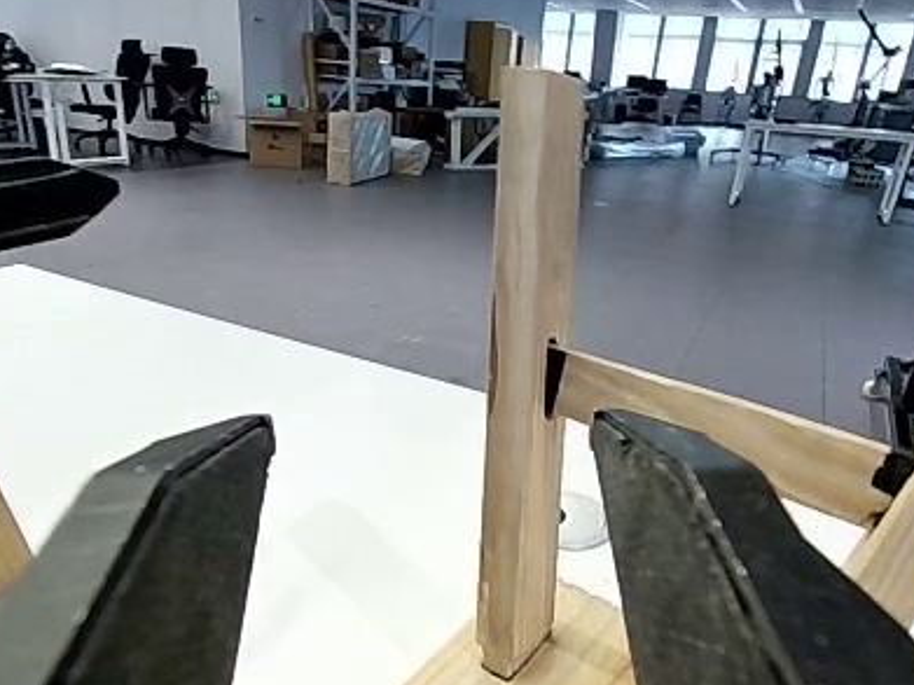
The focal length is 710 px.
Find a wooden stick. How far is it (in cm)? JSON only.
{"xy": [541, 106], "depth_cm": 21.6}
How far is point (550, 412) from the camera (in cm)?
25.5
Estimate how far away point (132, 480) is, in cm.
7.3
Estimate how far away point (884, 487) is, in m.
0.19
